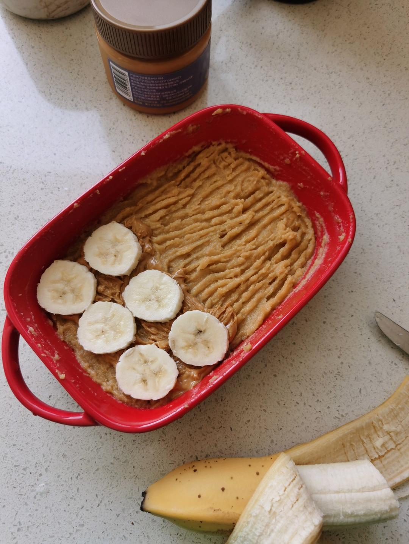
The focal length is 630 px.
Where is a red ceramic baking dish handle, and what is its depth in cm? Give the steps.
Position in the image: (315, 140)
Edges: (265, 113), (347, 186)
Size in pixels = √((347 - 265)² + (186 - 113)²) = 110 px
Actual size ≈ 6.2 cm
Distance = focal length × actual size / size in pixels = 630 × 6.2 / 110 = 35.5 cm
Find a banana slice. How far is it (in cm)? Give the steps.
Position in the image: (198, 338)
Edges: (171, 327), (226, 350)
Size in pixels = √((226 - 171)² + (350 - 327)²) = 60 px
Actual size ≈ 3.3 cm
Distance = focal length × actual size / size in pixels = 630 × 3.3 / 60 = 34.6 cm
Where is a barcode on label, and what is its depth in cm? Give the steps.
Position in the image: (121, 81)
Edges: (110, 60), (130, 99)
Size in pixels = √((130 - 110)² + (99 - 60)²) = 44 px
Actual size ≈ 2.6 cm
Distance = focal length × actual size / size in pixels = 630 × 2.6 / 44 = 37.2 cm
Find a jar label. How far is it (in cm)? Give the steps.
Position in the image: (161, 83)
Edges: (116, 90), (207, 76)
Size in pixels = √((207 - 116)² + (90 - 76)²) = 92 px
Actual size ≈ 5.4 cm
Distance = focal length × actual size / size in pixels = 630 × 5.4 / 92 = 37.0 cm
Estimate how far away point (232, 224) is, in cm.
36.8
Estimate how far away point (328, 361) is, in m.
0.360
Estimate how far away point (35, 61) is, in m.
0.411
